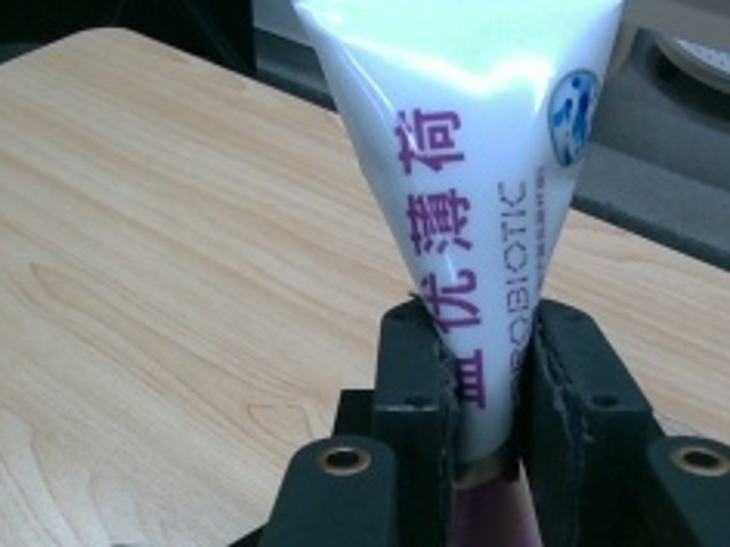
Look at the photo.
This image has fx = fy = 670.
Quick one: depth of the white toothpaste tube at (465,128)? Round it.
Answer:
0.08 m, roughly.
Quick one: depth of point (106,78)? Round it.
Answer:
0.42 m, roughly.
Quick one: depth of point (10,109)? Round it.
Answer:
0.40 m, roughly.
